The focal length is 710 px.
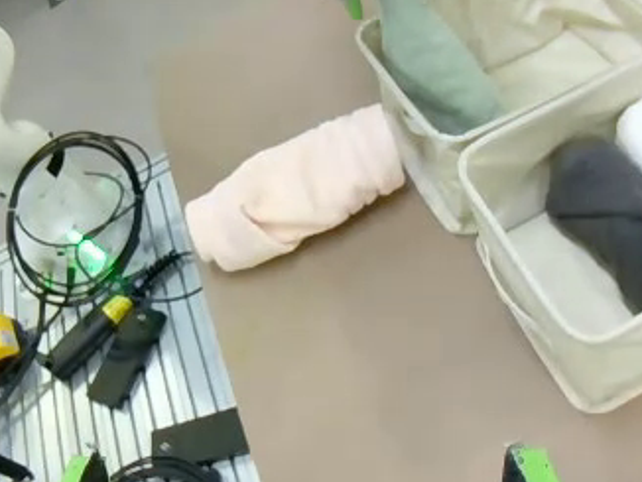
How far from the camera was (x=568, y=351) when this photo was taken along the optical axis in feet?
1.652

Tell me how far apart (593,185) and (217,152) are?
1.617ft

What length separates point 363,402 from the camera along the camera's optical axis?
25.62 inches

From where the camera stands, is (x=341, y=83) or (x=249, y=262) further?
(x=341, y=83)

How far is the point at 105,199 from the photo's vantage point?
1062 millimetres

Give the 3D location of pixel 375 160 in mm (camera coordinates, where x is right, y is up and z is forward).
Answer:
(55, 82, 724)

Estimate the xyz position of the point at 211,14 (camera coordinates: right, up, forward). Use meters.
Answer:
(-0.434, 0.906, 2.747)

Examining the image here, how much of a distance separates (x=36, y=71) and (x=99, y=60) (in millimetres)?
417

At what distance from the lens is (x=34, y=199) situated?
96.0cm

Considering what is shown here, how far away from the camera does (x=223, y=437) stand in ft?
2.735

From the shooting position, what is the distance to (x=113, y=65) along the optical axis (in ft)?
9.182

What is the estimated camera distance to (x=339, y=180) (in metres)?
0.728

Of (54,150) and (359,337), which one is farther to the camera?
(54,150)

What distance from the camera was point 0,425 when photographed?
969mm

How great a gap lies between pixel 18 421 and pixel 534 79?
842 mm

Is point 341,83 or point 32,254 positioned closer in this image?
point 341,83

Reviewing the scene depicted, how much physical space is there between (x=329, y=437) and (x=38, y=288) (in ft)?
1.870

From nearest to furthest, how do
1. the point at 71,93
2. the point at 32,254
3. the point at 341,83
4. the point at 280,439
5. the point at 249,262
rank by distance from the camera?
the point at 280,439 < the point at 249,262 < the point at 341,83 < the point at 32,254 < the point at 71,93

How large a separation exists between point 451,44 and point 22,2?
363.1cm

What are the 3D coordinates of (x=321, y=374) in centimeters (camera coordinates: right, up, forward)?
(0.1, -12.9, 68.2)

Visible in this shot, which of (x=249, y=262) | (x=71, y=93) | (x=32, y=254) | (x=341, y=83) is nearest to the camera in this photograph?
(x=249, y=262)

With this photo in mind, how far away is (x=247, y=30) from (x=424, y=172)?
0.466 metres

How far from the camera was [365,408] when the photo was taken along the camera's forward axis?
2.124 feet
